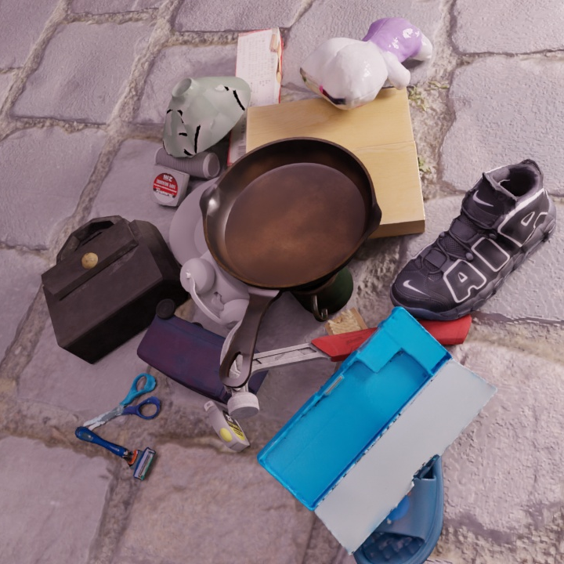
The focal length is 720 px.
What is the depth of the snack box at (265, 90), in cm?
117.8
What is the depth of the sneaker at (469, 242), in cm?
87.1
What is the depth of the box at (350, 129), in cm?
104.1
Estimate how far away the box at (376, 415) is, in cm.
82.3
